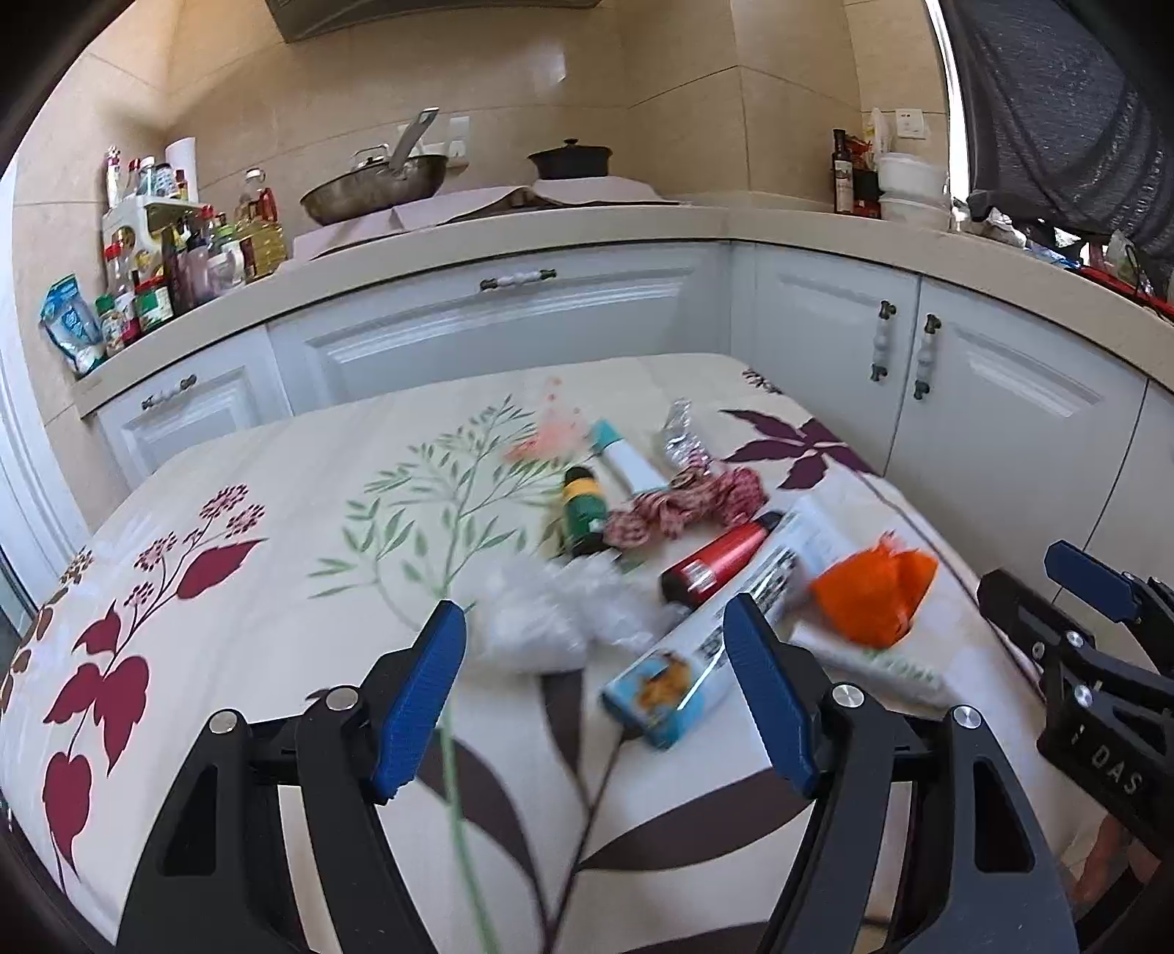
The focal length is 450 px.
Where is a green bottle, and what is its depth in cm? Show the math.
Position in the image: (584, 511)
Opposite edges: (563, 512), (608, 509)
Apparent size = sqrt((608 - 563)**2 + (512 - 509)**2) = 45 px
Real size ~ 2.2 cm
Depth = focal length * real size / apparent size = 450 * 2.2 / 45 = 22.0 cm
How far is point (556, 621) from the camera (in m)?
0.15
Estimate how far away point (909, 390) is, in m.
0.50
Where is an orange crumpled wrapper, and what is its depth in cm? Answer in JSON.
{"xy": [874, 595], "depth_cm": 13.8}
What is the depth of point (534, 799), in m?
0.12
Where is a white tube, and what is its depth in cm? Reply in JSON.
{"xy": [624, 459], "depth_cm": 27.8}
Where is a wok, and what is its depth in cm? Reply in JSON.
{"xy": [375, 188], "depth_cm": 59.6}
